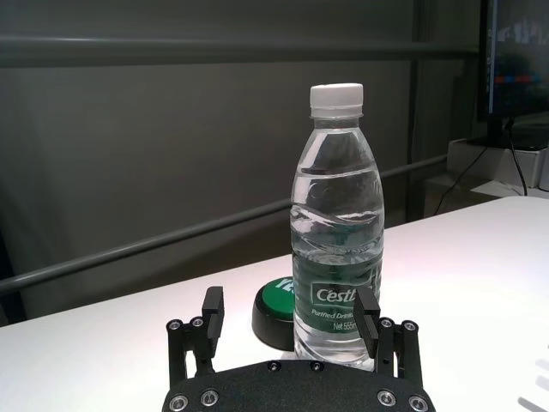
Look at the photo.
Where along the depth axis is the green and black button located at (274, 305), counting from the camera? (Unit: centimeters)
~31.7 centimetres
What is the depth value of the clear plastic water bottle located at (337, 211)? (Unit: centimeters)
~20.7 centimetres
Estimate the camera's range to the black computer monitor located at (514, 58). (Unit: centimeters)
~84.4 centimetres
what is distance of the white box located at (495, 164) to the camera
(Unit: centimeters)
~97.9 centimetres
